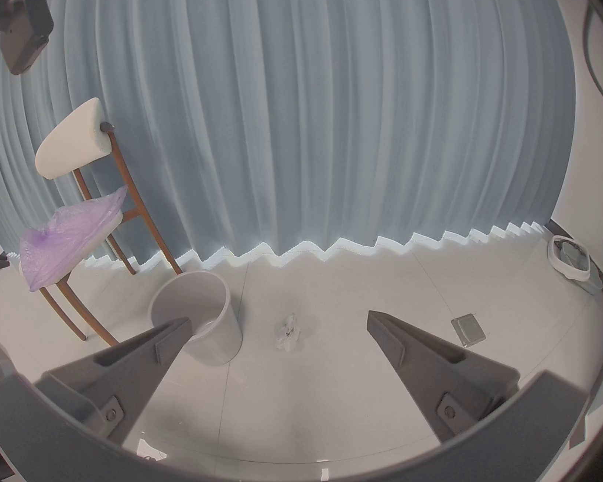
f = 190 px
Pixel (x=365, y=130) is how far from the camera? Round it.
The camera is 24 inches from pixel (x=365, y=130).
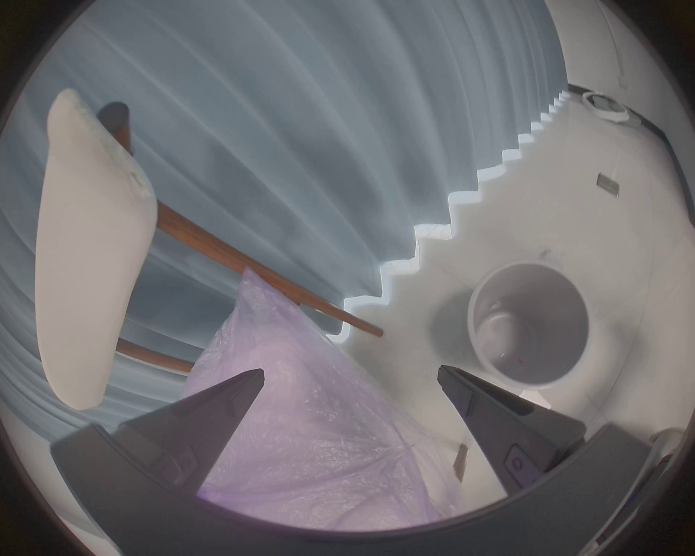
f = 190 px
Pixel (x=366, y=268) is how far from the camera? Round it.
The camera is 23 inches from pixel (x=366, y=268).
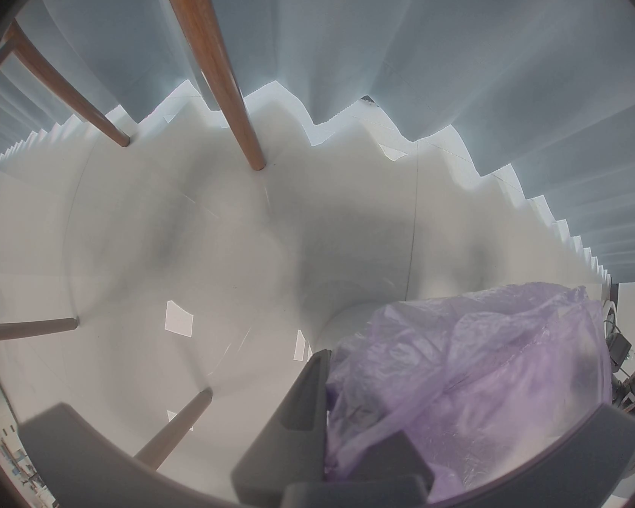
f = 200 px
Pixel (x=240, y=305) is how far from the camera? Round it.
The camera is 12 inches from pixel (x=240, y=305).
